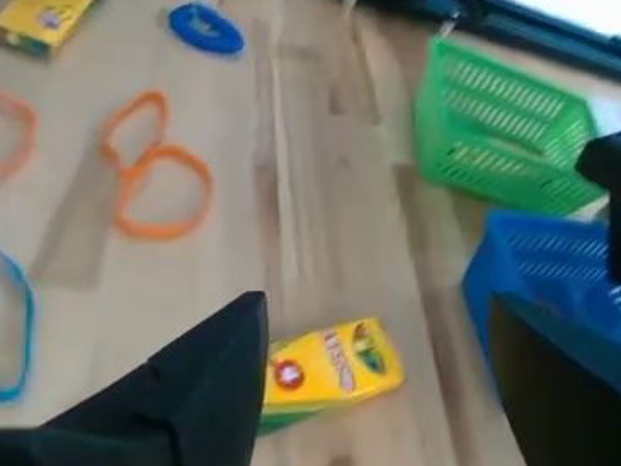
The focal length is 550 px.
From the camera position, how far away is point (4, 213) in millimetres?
276

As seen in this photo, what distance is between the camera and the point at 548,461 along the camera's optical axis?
81mm

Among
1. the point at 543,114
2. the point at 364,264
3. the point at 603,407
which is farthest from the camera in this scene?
the point at 543,114

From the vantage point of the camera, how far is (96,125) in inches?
12.95

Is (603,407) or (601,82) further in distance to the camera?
(601,82)

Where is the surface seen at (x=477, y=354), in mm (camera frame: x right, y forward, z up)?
(100, 327, -72)

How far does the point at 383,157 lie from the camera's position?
40.6cm

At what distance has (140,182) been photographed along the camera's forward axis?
0.32 meters

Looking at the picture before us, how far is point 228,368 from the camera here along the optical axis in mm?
77

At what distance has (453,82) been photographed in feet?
1.47

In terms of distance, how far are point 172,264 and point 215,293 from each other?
0.03 metres

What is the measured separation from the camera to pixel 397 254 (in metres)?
0.35

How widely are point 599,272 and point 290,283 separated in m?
0.23

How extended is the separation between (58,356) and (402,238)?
0.21 meters

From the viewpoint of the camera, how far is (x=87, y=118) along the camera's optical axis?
32.9 cm

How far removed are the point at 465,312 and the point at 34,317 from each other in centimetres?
23.9

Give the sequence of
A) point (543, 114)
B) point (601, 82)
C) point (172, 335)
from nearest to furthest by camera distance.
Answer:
1. point (172, 335)
2. point (543, 114)
3. point (601, 82)

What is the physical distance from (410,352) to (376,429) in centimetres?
5.1

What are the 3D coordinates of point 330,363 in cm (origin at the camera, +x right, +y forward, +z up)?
(1.1, 27.5, -6.4)

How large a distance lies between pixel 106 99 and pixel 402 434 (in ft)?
0.86

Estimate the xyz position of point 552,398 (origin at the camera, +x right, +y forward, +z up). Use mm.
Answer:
(36, 80, -24)

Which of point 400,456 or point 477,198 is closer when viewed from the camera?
point 400,456

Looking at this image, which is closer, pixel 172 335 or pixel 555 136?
pixel 172 335
